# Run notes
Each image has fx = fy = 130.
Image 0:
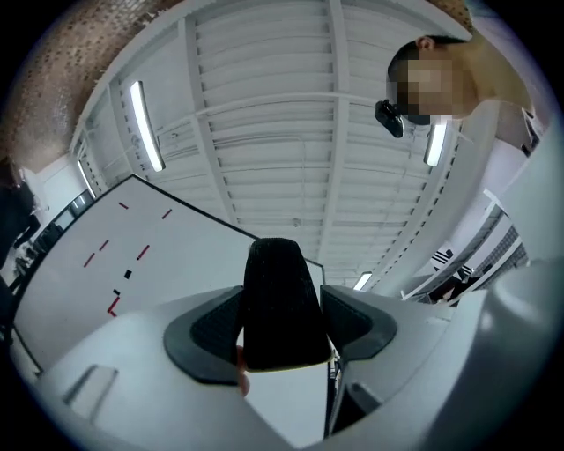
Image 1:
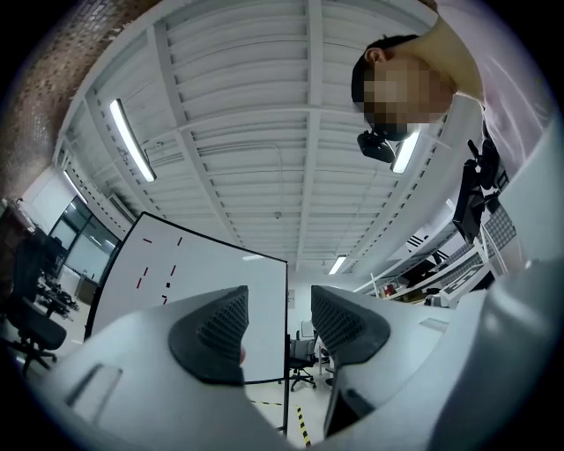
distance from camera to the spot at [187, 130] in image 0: 1.3 m
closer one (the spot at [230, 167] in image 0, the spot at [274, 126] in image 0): the spot at [274, 126] in image 0
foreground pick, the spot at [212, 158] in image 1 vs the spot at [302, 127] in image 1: the spot at [302, 127] in image 1
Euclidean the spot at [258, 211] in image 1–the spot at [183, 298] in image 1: 1.9 m
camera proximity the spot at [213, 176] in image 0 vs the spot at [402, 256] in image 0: the spot at [213, 176] in image 0
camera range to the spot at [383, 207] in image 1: 2.2 m
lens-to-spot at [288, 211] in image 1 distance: 2.4 m
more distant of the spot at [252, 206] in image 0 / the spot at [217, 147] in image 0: the spot at [252, 206] in image 0
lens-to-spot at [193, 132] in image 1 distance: 1.3 m
